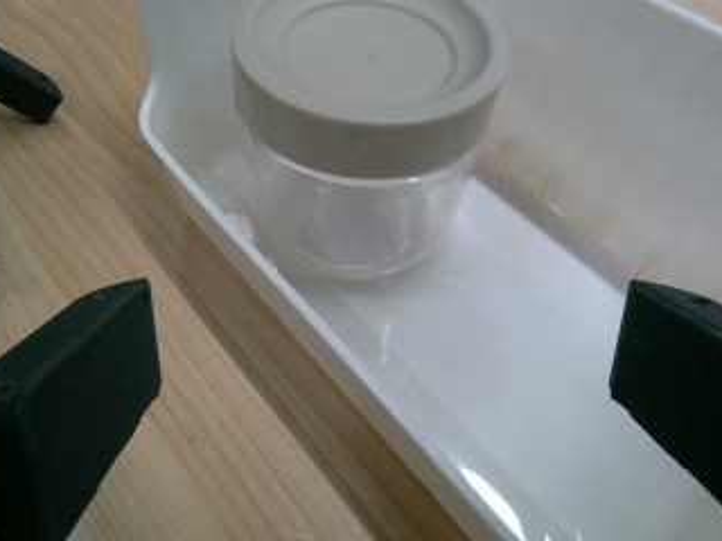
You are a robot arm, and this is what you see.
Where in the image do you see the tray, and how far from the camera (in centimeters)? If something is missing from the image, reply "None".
(585, 147), 19.9 cm
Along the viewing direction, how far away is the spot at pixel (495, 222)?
about 22.1 cm
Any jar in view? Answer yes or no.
yes
